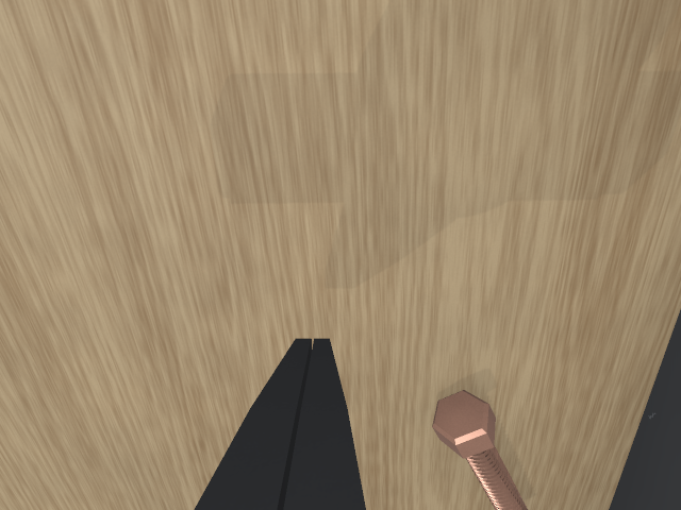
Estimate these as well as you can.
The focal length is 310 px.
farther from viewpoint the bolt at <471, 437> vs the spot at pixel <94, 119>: the bolt at <471, 437>
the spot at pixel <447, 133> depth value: 0.115m
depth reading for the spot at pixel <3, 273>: 0.131m
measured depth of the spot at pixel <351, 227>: 0.127m
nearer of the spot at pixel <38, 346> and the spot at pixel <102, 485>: the spot at pixel <38, 346>
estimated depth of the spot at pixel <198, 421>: 0.161m
